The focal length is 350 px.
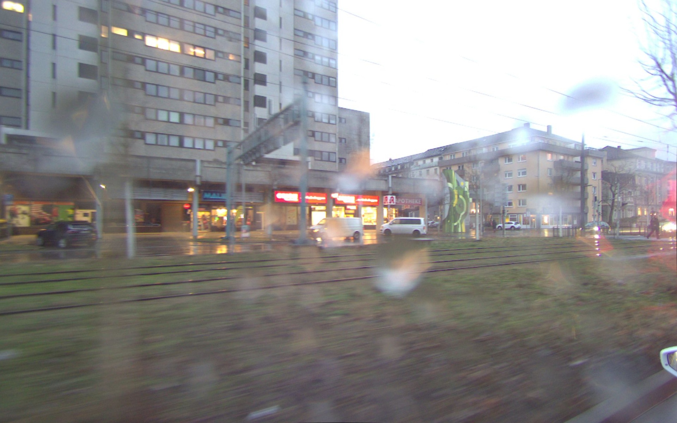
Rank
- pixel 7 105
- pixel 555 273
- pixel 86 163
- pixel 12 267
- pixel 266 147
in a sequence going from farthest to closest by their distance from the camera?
pixel 7 105
pixel 86 163
pixel 266 147
pixel 12 267
pixel 555 273

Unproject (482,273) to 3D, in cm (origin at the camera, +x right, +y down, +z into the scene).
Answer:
(340, 137, 833)

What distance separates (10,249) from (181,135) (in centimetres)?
2491

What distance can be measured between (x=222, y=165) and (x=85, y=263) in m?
22.6

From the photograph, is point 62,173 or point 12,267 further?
point 62,173

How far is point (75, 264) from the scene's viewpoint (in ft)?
31.6

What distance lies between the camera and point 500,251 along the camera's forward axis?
14068mm

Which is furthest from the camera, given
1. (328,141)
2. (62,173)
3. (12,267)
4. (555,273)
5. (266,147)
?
(328,141)

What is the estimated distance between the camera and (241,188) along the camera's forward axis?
34674 mm

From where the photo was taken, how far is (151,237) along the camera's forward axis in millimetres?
27139

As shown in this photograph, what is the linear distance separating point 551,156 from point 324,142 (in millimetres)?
44443

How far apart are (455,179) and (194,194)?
111 ft

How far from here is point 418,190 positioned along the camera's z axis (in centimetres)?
4750

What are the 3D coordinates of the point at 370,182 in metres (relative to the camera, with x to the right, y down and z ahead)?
(3.38, -3.56, 40.37)

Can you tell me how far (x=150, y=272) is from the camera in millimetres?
8509

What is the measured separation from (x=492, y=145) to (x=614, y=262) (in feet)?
224

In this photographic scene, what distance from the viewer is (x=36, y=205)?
30.9 m

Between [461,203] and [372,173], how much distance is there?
15.9 metres

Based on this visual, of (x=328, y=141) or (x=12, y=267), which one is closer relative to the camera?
(x=12, y=267)

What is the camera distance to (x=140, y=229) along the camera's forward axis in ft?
115

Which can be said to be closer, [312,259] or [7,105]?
[312,259]

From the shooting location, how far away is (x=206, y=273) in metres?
8.33

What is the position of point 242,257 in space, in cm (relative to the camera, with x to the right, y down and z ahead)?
(-334, 143, 1177)
